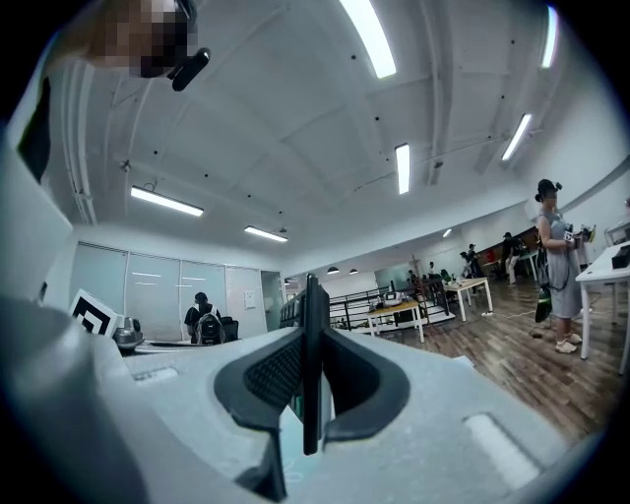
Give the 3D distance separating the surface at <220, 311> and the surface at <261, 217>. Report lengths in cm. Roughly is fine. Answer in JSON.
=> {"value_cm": 257}
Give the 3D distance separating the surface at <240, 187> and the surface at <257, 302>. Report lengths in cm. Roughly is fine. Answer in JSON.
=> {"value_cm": 298}
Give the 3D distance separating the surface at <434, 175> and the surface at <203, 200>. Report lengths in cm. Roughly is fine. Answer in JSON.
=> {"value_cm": 552}
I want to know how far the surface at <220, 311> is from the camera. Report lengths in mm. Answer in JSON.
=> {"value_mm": 2897}
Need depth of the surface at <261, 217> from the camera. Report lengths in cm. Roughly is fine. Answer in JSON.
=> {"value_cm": 382}
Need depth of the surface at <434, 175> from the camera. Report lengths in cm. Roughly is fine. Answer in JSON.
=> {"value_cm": 292}
